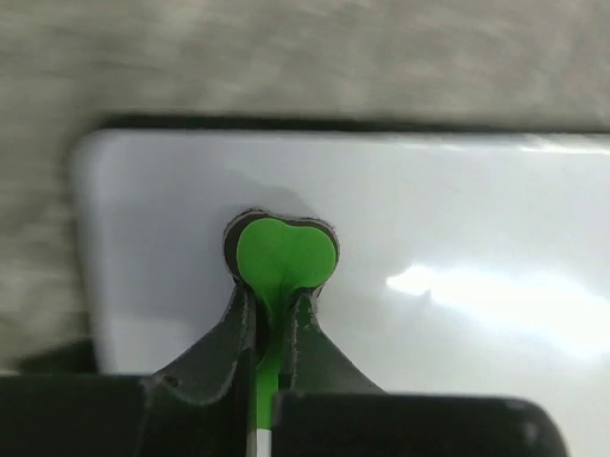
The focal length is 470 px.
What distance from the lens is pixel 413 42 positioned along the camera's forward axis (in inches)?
10.59

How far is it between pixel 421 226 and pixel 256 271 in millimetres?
60

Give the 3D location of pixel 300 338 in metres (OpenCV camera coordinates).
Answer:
(-0.001, 0.024, 0.099)

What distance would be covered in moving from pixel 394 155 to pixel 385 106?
13.0 cm

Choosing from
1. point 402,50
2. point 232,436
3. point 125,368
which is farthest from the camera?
point 402,50

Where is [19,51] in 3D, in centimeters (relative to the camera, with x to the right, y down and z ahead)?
(-9.3, -5.7, 15.0)

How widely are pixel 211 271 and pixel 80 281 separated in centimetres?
5.7

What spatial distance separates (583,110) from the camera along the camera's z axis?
44.2cm

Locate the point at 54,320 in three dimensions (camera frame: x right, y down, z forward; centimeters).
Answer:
(-9.8, 3.6, 17.7)

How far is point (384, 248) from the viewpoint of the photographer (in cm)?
15.9

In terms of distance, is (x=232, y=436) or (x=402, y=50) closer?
(x=232, y=436)

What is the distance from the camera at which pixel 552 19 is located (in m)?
0.363

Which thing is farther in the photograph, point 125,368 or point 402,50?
point 402,50

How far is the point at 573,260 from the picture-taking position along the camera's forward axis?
0.159 metres

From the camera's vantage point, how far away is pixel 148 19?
0.569 feet

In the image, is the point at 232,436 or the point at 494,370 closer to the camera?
the point at 232,436

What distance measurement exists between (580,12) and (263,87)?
1.066ft

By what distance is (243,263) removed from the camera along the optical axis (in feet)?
0.431

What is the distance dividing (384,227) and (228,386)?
0.095 metres

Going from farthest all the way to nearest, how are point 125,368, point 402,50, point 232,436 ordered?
point 402,50 → point 125,368 → point 232,436

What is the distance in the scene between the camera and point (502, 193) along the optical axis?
0.500 ft

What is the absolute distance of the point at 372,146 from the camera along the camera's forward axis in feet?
0.478

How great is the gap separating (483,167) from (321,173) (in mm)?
51
